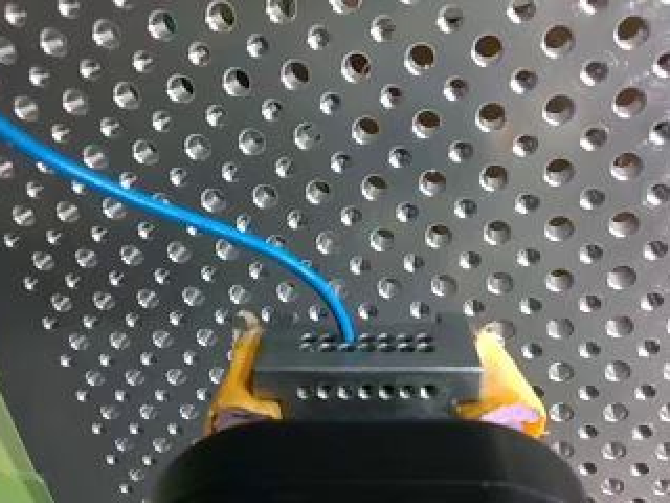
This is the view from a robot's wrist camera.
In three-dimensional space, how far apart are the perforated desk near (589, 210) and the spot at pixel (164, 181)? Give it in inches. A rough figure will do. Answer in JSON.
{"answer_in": 6}
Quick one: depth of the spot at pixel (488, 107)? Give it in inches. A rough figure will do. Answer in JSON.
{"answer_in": 8}
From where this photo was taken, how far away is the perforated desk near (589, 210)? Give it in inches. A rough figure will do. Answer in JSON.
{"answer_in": 8}
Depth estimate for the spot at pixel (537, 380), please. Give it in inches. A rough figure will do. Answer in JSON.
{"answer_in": 9}
